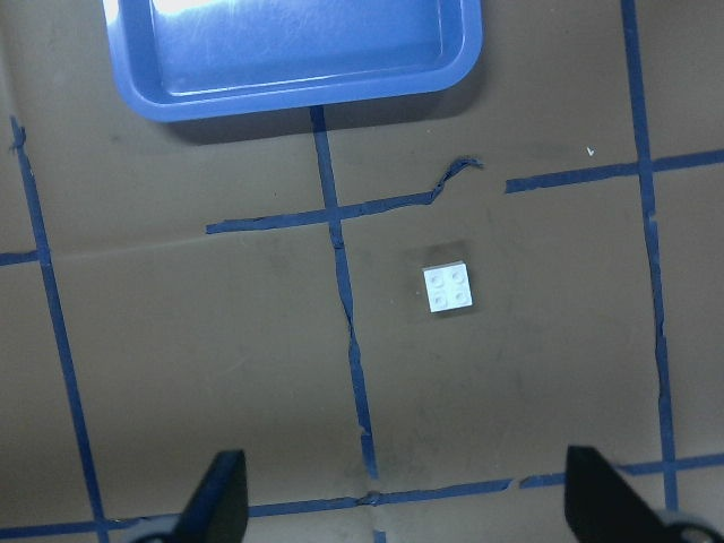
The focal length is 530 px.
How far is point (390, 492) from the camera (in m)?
0.437
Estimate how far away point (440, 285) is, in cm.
39.5
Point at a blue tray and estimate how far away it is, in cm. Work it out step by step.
Location: (192, 59)
Edges: (112, 60), (475, 60)
Size in the image = 475 - 112 = 363 px
True size ~ 25.9 cm
Distance = focal length * true size / size in the image = 530 * 25.9 / 363 = 37.8 cm
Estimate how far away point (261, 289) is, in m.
0.423
